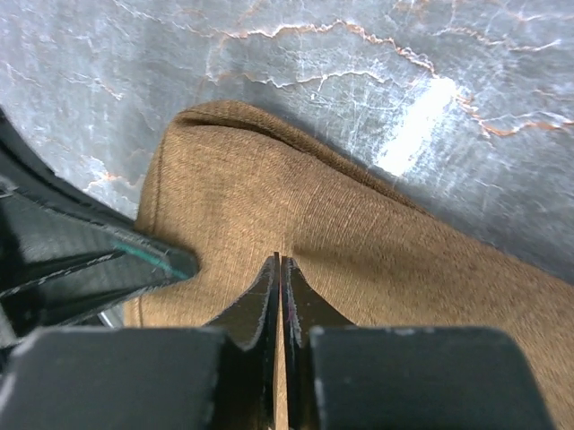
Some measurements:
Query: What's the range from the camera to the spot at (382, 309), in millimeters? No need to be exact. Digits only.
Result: 137
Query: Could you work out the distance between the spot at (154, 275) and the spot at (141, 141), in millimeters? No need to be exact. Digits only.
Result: 107
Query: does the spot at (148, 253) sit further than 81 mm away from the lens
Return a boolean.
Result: true
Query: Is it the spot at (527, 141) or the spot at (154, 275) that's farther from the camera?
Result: spot at (154, 275)
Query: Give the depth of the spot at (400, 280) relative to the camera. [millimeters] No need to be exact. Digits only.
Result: 130
